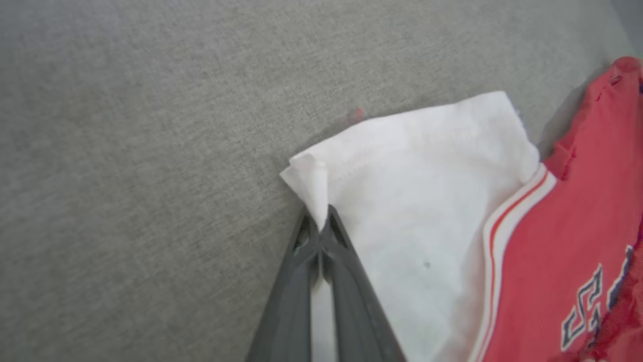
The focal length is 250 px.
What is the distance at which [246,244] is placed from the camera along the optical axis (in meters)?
0.105

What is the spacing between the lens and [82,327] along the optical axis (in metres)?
0.083

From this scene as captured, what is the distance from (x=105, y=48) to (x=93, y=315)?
103 millimetres

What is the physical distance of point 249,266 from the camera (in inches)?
4.10

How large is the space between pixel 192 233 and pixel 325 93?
0.289 feet

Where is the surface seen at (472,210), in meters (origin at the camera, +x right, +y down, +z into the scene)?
(0.085, 0.022, 0.137)

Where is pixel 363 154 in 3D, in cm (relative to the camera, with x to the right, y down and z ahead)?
(2.1, -0.8, 12.0)

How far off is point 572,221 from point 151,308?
0.838 feet

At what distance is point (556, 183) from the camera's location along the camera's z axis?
0.166 meters

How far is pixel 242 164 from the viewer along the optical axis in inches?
4.26

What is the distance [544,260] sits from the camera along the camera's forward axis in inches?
6.19

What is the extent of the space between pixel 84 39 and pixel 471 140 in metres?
0.195

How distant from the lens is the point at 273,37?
0.120 metres

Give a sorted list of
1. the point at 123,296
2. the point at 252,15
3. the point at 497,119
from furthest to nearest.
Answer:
the point at 497,119 → the point at 252,15 → the point at 123,296

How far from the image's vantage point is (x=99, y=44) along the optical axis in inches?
3.76

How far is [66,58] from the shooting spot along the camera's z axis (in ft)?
0.299

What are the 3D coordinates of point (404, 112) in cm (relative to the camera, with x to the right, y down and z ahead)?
(4.7, -3.4, 14.1)

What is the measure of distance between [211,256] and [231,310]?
2.4 cm

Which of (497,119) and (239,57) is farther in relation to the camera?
(497,119)

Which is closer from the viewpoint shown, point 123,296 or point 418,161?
point 123,296

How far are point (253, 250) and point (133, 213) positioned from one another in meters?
0.048

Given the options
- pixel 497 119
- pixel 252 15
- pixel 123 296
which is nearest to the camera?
pixel 123 296
